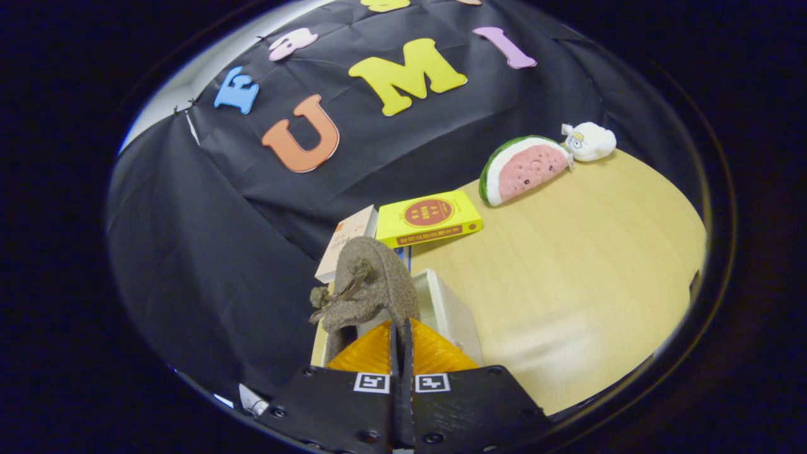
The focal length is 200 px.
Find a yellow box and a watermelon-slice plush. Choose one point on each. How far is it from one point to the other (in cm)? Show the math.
Yellow box: pixel (438, 216), depth ≈ 50.0 cm
Watermelon-slice plush: pixel (525, 162), depth ≈ 43.7 cm
Offset across the image ≈ 28.0 cm
Depth offset = 50.0 - 43.7 = 6.3 cm
Straight-line distance = sqrt(offset across the image^2 + depth offset^2) = sqrt(28.0^2 + 6.3^2) = 28.7 cm
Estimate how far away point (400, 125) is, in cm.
64.3
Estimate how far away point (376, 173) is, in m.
0.755
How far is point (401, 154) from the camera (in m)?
0.712
